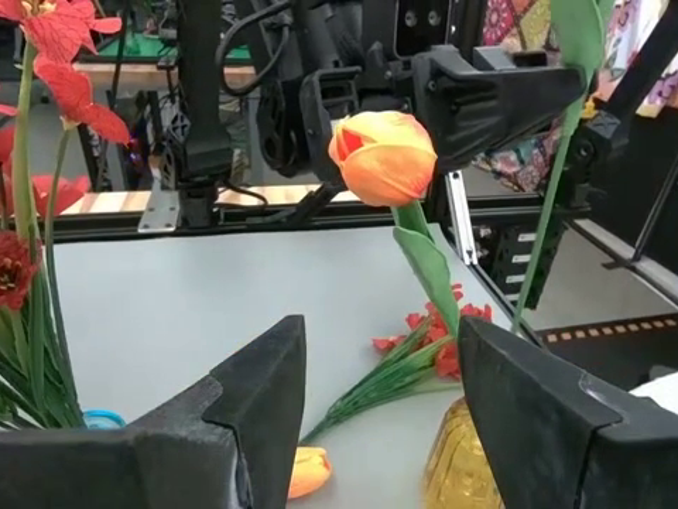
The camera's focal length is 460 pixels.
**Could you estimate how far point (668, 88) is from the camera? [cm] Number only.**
206.4

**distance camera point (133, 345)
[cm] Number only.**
47.3

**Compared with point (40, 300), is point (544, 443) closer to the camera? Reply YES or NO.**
YES.

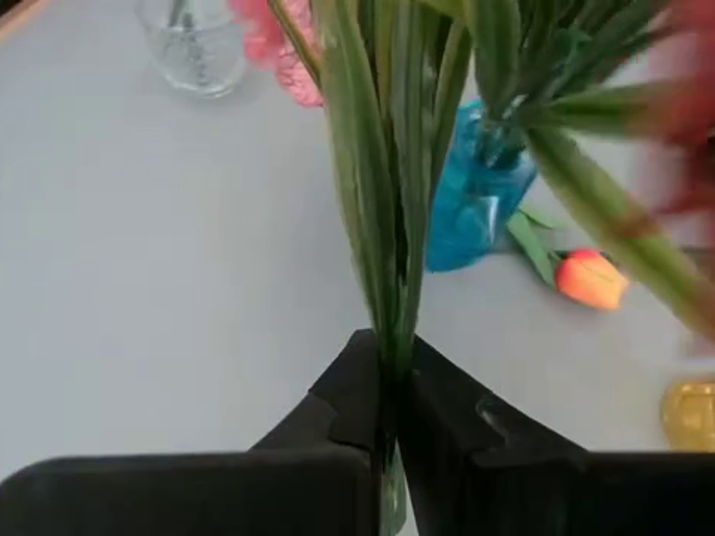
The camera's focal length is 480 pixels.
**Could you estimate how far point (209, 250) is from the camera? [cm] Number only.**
32.1

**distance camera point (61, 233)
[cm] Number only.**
30.6

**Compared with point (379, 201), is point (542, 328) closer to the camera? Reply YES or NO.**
NO.

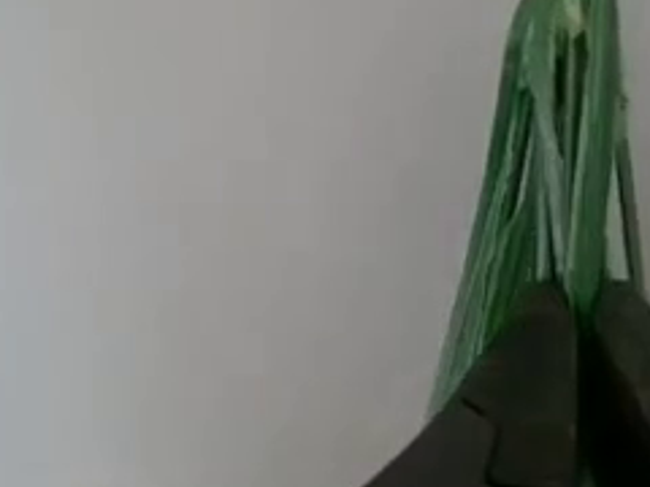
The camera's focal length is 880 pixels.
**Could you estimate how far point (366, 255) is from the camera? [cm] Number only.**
18.1

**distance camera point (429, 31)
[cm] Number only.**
16.2

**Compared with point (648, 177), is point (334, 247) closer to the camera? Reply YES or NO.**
NO.

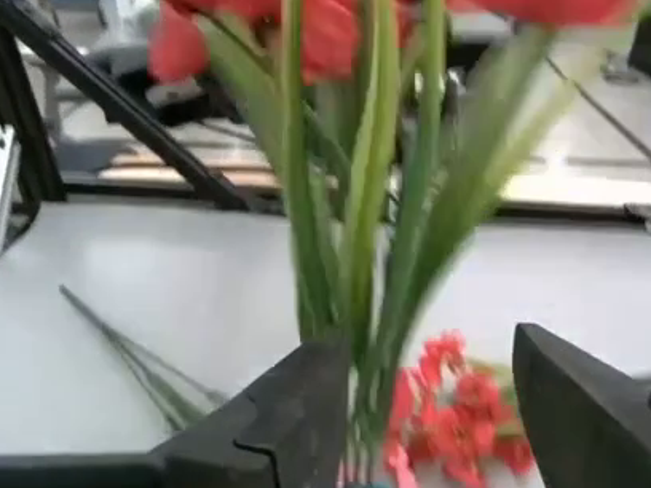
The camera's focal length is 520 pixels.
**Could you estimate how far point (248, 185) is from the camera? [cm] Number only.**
64.9

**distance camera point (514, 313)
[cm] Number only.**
45.8

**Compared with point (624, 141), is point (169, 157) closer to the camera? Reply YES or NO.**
YES.

